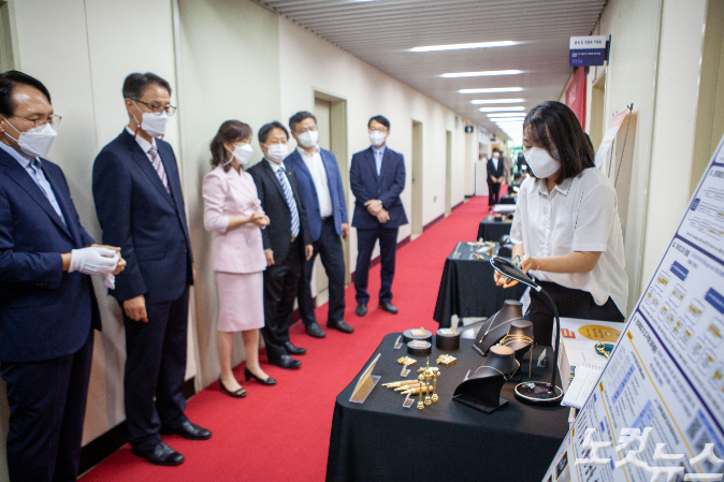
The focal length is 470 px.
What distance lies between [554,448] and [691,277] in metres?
0.69

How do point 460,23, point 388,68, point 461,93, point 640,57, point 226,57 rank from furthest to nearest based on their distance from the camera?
point 461,93 → point 388,68 → point 460,23 → point 226,57 → point 640,57

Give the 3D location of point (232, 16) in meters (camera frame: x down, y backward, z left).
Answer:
(-1.57, -3.30, 0.91)

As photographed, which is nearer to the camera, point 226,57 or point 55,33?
point 55,33

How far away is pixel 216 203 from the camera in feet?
8.89

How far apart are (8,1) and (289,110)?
95.2 inches

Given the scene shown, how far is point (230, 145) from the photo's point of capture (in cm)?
282

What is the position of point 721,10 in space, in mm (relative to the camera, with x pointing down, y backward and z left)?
(-773, -1581, -1203)

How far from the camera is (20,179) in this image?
1631 millimetres

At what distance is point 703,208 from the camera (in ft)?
2.20

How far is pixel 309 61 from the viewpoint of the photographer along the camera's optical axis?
450 cm

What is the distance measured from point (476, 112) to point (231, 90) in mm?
11023

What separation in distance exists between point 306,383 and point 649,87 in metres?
2.56

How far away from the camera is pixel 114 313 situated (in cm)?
232

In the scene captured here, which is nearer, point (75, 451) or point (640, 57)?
point (75, 451)

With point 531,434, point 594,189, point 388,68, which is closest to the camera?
point 531,434

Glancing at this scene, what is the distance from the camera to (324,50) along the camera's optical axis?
4853 millimetres

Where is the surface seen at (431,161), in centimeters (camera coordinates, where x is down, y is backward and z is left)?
(-167, -984, -145)

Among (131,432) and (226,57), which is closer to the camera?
(131,432)

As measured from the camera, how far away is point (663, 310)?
0.70 metres

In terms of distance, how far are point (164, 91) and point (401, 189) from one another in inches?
103

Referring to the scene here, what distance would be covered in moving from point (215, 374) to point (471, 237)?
6460mm

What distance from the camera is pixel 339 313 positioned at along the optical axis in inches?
161
